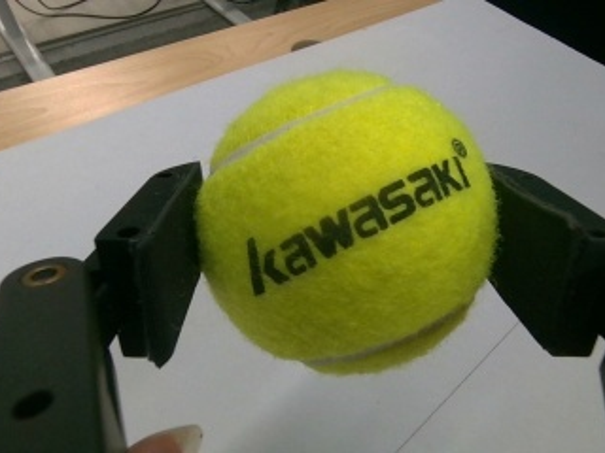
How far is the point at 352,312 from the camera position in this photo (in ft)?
0.257

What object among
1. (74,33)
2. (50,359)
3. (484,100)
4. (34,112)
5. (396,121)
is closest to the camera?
(50,359)

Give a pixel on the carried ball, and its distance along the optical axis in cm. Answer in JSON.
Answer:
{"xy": [348, 221], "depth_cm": 7.6}

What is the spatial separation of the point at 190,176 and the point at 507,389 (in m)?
0.206

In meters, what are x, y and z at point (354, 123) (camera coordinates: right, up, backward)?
(0.010, 0.020, -0.079)

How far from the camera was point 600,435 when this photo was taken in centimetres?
20.6

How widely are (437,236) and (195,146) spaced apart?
0.261m

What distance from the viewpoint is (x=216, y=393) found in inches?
7.99

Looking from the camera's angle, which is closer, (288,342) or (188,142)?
(288,342)

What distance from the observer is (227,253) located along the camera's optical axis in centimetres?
8.7

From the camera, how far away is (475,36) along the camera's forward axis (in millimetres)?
458

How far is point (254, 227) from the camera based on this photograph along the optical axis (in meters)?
0.083

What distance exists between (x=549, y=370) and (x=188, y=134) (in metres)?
0.286

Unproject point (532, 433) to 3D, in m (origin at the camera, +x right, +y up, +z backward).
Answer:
(0.117, -0.105, -0.204)

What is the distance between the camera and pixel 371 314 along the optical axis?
0.078 metres

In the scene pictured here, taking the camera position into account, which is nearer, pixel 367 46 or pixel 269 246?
pixel 269 246

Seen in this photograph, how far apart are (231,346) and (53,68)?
1.613m

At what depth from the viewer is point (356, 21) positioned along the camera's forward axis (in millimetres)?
494
